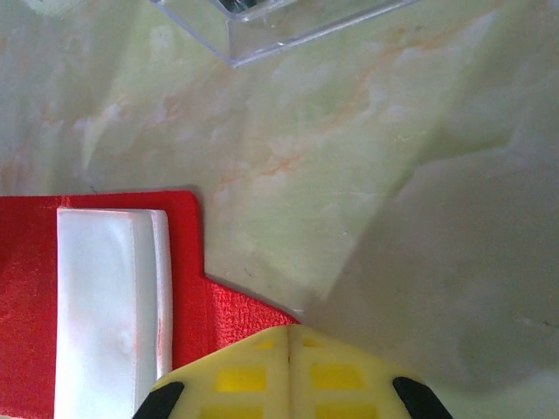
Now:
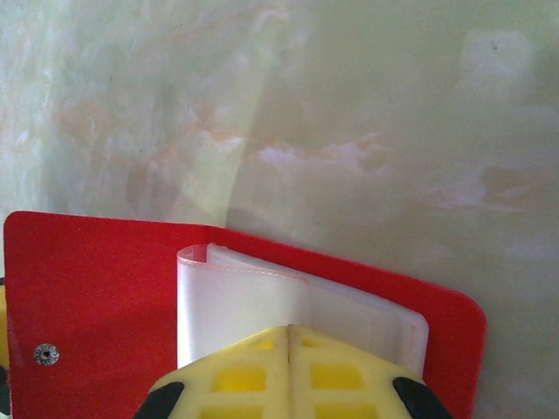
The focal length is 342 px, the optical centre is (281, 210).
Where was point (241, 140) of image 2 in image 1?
[64, 120]
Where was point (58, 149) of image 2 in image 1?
out of view
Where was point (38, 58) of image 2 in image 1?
out of view
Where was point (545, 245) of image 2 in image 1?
[187, 130]
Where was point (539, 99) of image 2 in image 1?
[176, 56]
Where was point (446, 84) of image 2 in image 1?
[145, 58]
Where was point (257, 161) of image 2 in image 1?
[72, 132]
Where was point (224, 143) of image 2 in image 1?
[56, 126]
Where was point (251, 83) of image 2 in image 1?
[67, 82]
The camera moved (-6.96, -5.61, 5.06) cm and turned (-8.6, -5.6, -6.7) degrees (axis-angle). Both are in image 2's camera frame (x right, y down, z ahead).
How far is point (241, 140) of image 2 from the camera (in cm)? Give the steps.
Same point in image 1: (64, 120)
Lens distortion: small
Corrected for the turn = (64, 120) rotated by (8.6, 5.6, 6.7) degrees = (112, 46)
Shift in x = 112 - 241 = -129 px
Pixels from centre = 112 - 281 = -169 px
Depth = (focal length * move right - pixels from centre * move ahead) / shift = (342 * (-6.96) - (-169) * 5.06) / (-129) = (-2380.32 - (-855.14)) / (-129) = -1525.18 / (-129) = 11.8 cm
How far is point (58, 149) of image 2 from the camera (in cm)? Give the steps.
Same point in image 1: out of view, so can't triangulate
Depth by eye ~ 20.6 cm
